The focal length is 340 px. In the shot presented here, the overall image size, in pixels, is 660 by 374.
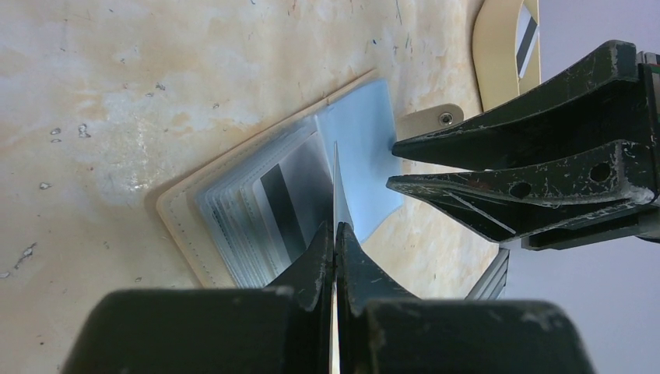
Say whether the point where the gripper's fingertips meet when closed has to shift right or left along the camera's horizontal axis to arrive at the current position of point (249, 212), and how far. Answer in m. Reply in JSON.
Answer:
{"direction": "left", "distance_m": 0.033}

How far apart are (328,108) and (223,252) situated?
0.299 ft

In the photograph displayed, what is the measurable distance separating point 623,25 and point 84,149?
0.654 m

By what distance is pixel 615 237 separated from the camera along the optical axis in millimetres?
152

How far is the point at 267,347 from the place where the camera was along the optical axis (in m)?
0.031

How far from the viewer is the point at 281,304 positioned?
0.111 ft

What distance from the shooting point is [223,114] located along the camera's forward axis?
5.44 inches

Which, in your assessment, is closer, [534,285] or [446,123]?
[446,123]

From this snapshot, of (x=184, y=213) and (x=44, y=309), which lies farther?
(x=184, y=213)

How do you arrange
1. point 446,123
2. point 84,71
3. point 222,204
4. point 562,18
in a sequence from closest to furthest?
point 84,71 → point 222,204 → point 446,123 → point 562,18

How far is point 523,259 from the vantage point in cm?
64.0

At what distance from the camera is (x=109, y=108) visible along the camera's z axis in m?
0.106

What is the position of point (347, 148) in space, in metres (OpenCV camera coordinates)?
(0.007, -0.022, 0.195)

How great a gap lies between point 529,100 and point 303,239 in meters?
0.132

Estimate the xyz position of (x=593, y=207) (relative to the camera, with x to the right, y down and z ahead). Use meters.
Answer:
(0.108, 0.009, 0.140)

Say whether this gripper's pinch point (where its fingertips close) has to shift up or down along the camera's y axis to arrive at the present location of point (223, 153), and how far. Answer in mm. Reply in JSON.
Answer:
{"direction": "up", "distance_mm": 33}

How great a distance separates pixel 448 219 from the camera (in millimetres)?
364

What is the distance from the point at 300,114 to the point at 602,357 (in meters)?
0.723

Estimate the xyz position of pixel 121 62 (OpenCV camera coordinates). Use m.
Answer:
(-0.069, -0.040, 0.107)

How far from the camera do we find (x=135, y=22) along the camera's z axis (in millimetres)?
109

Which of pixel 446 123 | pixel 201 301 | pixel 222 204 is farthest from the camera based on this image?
pixel 446 123

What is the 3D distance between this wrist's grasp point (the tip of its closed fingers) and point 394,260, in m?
0.143

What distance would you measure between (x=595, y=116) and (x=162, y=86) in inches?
7.30

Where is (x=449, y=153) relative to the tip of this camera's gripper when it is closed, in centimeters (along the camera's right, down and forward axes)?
(7.1, -4.0, 6.0)

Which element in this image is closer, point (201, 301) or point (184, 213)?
point (201, 301)

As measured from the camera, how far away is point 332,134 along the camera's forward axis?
18.3 cm
